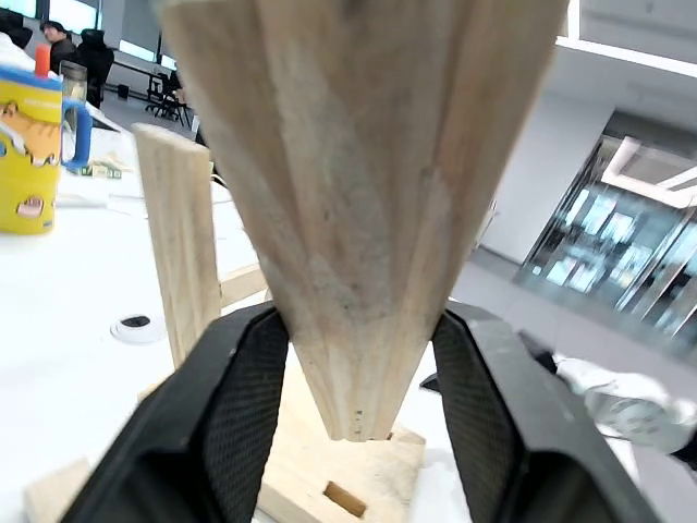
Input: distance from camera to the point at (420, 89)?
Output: 4.3 cm or so.
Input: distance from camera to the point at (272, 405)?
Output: 8.3 cm or so.
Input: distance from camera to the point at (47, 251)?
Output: 45.2 cm or so.
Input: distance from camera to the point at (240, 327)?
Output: 7.4 cm or so.
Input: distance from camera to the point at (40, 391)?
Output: 27.2 cm or so.
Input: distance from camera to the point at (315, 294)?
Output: 7.2 cm or so.
